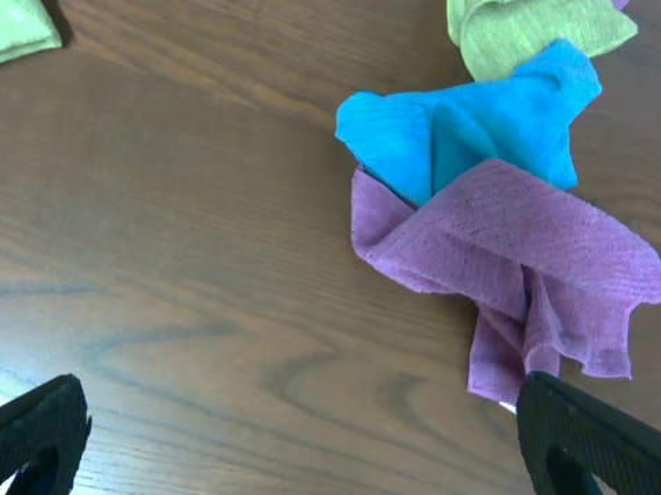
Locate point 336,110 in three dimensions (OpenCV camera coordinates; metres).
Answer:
(0.005, -0.121, 0.394)

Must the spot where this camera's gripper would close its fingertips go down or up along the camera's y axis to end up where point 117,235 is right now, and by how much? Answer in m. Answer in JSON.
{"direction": "up", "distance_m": 0.043}

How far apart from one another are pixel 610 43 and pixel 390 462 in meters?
0.41

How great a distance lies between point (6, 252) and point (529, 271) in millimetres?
400

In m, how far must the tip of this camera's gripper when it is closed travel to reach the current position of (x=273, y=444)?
0.27

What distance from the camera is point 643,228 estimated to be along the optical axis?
459 millimetres

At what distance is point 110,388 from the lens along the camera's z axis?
309 millimetres

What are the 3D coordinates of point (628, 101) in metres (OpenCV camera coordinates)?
(0.307, -0.152, 0.484)

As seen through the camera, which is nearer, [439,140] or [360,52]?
[439,140]

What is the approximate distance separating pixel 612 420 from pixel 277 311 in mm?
289

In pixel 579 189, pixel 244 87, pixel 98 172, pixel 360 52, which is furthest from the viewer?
pixel 579 189

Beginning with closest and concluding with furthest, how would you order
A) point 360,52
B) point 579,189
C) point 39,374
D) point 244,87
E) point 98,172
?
point 39,374
point 98,172
point 244,87
point 360,52
point 579,189

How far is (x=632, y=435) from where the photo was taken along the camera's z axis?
0.07 m

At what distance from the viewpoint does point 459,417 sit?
1.232 ft

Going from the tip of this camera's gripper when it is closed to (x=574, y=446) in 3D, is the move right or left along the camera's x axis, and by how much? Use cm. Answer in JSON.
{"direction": "right", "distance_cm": 4.8}

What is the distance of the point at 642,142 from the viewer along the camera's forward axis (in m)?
0.48

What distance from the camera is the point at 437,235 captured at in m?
0.33

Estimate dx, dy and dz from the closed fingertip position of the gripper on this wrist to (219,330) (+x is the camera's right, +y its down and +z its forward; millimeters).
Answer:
(-77, 29, 241)

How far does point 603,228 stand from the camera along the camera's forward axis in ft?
1.16

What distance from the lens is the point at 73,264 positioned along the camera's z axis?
0.32m

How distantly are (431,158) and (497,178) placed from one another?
0.05 m

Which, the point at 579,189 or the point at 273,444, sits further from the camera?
the point at 579,189

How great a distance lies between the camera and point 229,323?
13.32 inches

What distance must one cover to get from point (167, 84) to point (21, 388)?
0.26 metres

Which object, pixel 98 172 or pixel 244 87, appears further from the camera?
pixel 244 87

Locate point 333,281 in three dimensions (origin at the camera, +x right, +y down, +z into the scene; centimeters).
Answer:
(0.2, 2.7, 36.6)

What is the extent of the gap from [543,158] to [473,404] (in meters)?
0.21
